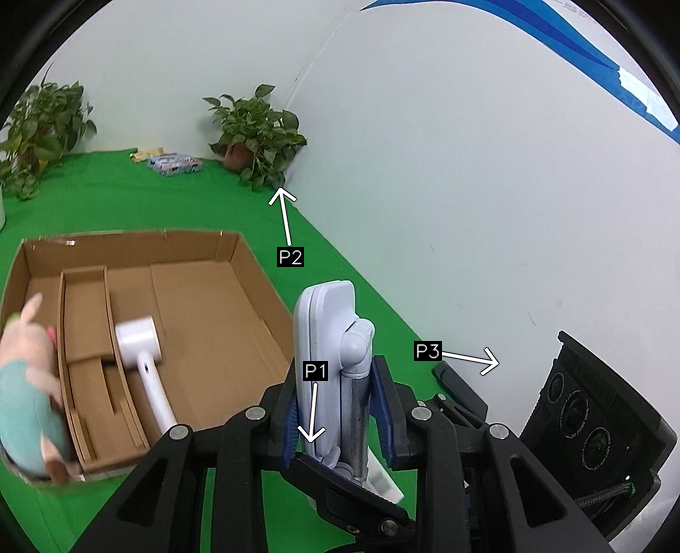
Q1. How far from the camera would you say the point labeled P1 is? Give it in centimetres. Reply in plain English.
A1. Looks like 9.4 centimeters.

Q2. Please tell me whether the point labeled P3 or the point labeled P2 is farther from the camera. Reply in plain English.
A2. The point labeled P2 is farther.

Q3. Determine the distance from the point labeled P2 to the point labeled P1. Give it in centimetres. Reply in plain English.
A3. Around 106.6 centimeters.

